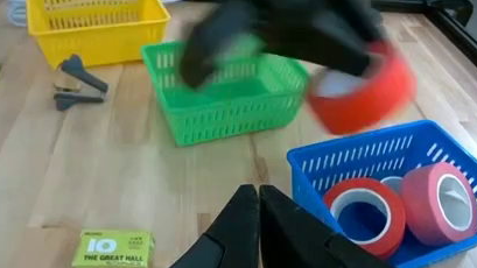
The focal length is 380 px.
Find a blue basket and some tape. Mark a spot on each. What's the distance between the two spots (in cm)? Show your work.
Blue basket: at (379, 154), depth ≈ 34.0 cm
Tape: at (439, 201), depth ≈ 27.6 cm
Gap in the image plane ≈ 3.7 cm
Depth gap = 34.0 − 27.6 = 6.4 cm
Straight-line distance = √(gap in the image plane² + depth gap²) = √(3.7² + 6.4²) = 7.4 cm
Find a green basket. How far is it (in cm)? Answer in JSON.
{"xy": [247, 103], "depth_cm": 34.8}
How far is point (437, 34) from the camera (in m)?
0.607
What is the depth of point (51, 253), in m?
0.279
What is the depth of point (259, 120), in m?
0.377
